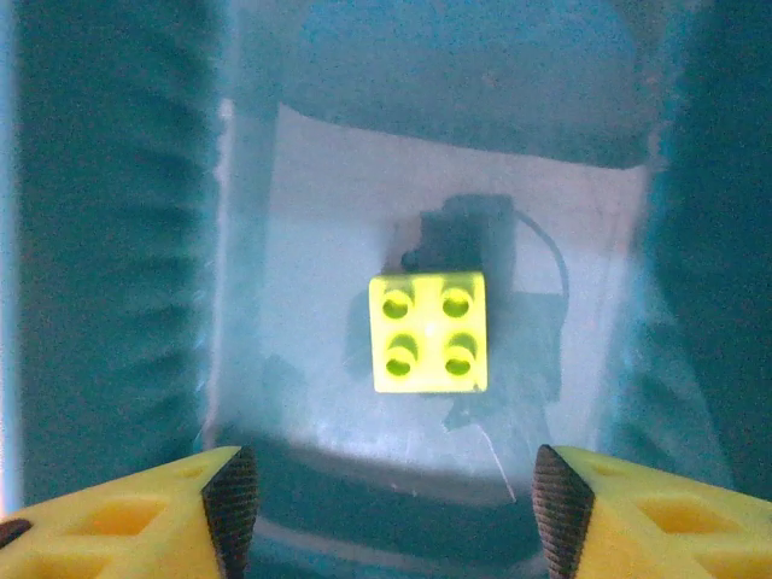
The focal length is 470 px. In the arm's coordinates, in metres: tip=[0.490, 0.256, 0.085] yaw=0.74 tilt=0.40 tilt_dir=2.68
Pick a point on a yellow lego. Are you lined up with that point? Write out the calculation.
Yellow lego: at (427, 316)
Spot straight below the gripper: (417, 400)
Error right in the image ≈ 0.003 m
Error up in the image ≈ 0.024 m
Image right, in the arm's axes = (cos(yaw), sin(yaw)) = (cos(0.74), sin(0.74)) = (0.738, 0.674)
Image up, in the arm's axes = (-sin(yaw), cos(yaw)) = (-0.674, 0.738)
Move = error right × image right + error up × image up = 0.003 × (0.738, 0.674) + 0.024 × (-0.674, 0.738) = (-0.014, 0.020) m
New position = tip + move = (0.490, 0.256) + (-0.014, 0.020) = (0.476, 0.276) m
Length of the move = √((-0.014)² + 0.020²) = 0.024 m
Lined up (within 0.02 m)? 0.024 ≥ 0.02, so no
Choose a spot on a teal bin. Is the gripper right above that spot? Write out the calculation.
Teal bin: at (218, 165)
Spot straight below the gripper: (417, 400)
Error right in the image ≈ -0.068 m
Error up in the image ≈ 0.073 m
Image right, in the arm's axes = (cos(yaw), sin(yaw)) = (cos(0.74), sin(0.74)) = (0.738, 0.674)
Image up, in the arm's axes = (-sin(yaw), cos(yaw)) = (-0.674, 0.738)
Move = error right × image right + error up × image up = -0.068 × (0.738, 0.674) + 0.073 × (-0.674, 0.738) = (-0.099, 0.008) m
New position = tip + move = (0.490, 0.256) + (-0.099, 0.008) = (0.391, 0.264) m
Length of the move = √((-0.099)² + 0.008²) = 0.099 m
Lined up (within 0.02 m)? 0.099 ≥ 0.02, so no
